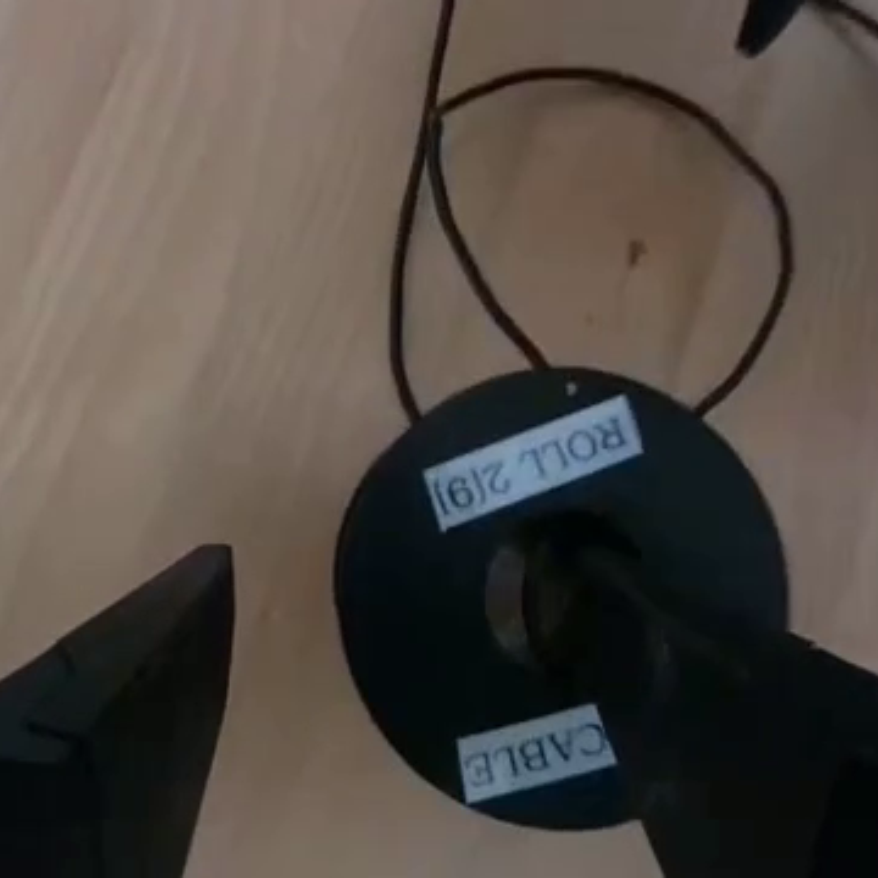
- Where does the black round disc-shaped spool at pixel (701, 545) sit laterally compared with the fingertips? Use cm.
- Just about 4.4 cm to the right.
